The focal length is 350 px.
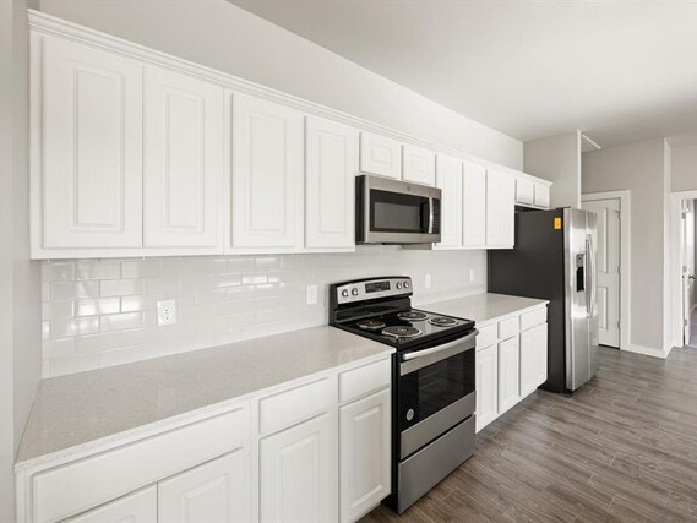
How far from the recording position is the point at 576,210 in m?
3.33

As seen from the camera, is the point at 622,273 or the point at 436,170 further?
the point at 622,273

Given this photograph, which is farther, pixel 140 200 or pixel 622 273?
pixel 622 273

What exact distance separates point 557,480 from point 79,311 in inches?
108

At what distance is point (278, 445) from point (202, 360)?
533mm

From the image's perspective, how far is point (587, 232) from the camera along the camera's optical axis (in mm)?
3517

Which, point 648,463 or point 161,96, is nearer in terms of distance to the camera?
point 161,96

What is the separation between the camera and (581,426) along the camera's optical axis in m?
2.70

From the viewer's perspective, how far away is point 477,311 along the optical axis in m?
2.82

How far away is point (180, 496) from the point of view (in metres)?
1.20

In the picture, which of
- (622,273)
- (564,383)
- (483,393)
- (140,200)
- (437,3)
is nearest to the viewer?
(140,200)

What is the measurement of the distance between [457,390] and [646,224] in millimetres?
4040

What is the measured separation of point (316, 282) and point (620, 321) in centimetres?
457

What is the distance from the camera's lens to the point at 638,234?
14.5 ft

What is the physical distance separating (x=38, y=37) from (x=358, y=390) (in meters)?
1.80

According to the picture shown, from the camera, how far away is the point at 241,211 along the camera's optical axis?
165 cm

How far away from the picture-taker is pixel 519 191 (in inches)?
139

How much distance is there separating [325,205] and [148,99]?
0.93 meters

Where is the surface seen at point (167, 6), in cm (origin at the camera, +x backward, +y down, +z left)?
(-174, -125, 88)

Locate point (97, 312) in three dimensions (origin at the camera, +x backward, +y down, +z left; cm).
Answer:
(-154, 22, 108)

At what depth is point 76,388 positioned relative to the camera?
4.44 feet

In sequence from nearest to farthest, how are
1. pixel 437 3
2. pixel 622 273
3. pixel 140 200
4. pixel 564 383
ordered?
1. pixel 140 200
2. pixel 437 3
3. pixel 564 383
4. pixel 622 273

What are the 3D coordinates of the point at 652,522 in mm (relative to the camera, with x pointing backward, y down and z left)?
(-1769, 1365, -1590)
